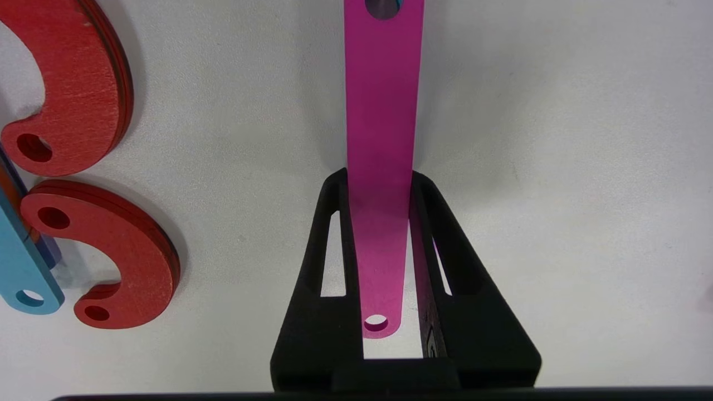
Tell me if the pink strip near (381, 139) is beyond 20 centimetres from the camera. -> No
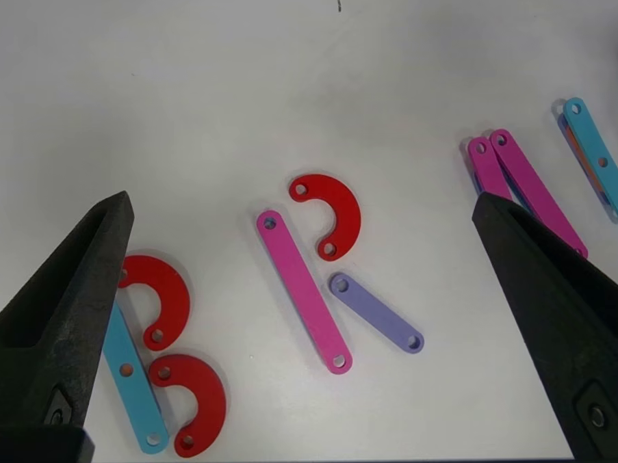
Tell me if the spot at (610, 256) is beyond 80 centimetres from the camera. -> No
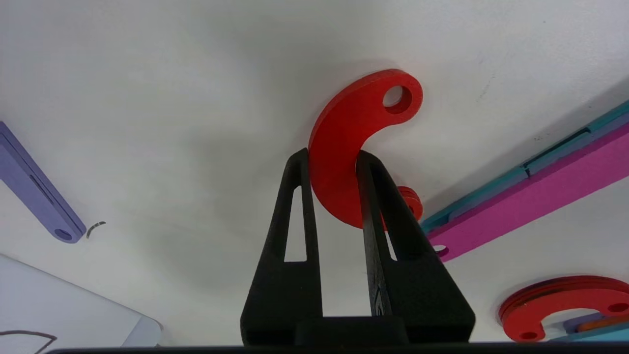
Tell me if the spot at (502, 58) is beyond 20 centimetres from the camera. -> No
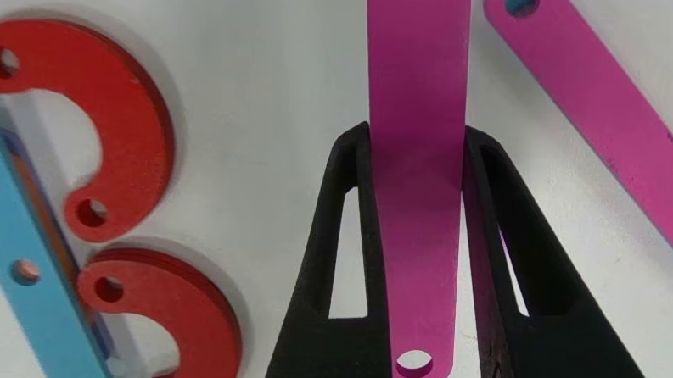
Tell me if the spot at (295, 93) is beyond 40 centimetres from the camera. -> No
